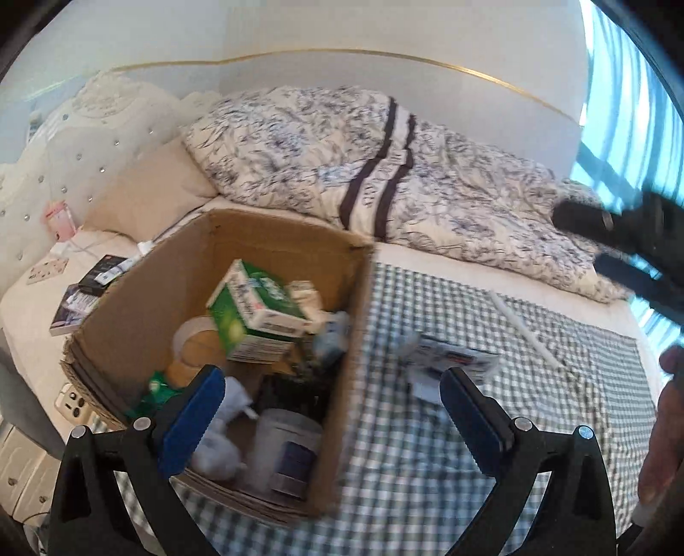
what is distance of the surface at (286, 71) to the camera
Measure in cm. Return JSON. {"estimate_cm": 100.6}
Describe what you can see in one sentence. My two gripper fingers are over a bed where an open cardboard box holds assorted items, with a few loose things on the sheet, a bunched-up quilt behind, and a blue curtain to the right.
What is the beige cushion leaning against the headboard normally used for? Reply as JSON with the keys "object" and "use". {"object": "pillow", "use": "resting the head on in bed"}
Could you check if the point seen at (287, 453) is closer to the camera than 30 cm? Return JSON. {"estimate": true}
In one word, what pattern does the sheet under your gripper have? Checked
